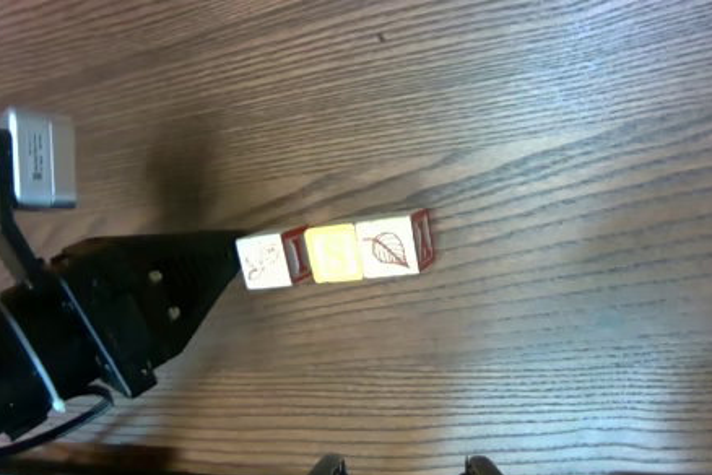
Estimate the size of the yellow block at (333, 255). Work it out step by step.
Physical span ≈ 2.8 cm
Edge pixels: (329, 226), (338, 279)
Span in pixels = √((338 - 329)² + (279 - 226)²) = 54 px
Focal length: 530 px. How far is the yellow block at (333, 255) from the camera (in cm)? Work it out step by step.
Distance = focal length · physical span / span in pixels = 530 · 2.8 / 54 = 27.5 cm
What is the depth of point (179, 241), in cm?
27.7
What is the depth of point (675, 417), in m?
0.27
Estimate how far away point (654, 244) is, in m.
0.25
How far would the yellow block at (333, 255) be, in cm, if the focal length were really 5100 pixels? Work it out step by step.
Distance = focal length · physical span / span in pixels = 5100 · 2.8 / 54 = 264.4 cm
